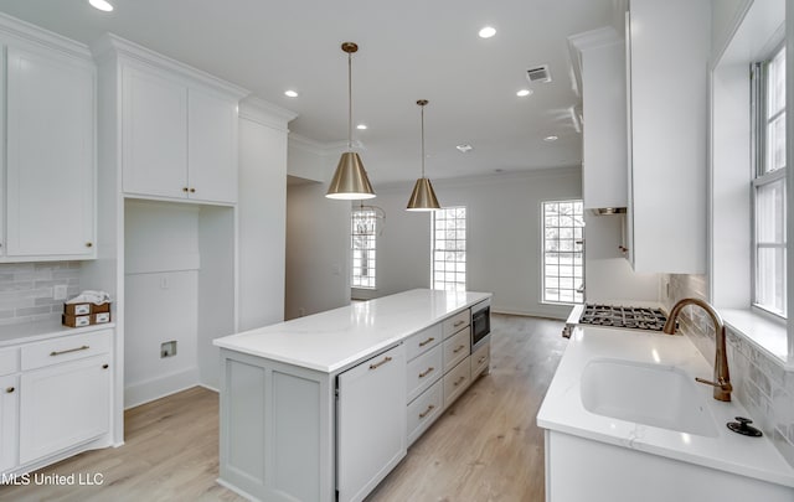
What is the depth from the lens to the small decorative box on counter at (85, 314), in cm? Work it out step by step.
Edges: (61, 315), (110, 313)
True span across the view ≈ 32.9 cm
Apparent span = √((110 − 61)² + (315 − 313)²) = 49 px
Focal length ≈ 370 px
Depth = focal length × true span / apparent span = 370 × 32.9 / 49 = 248.4 cm
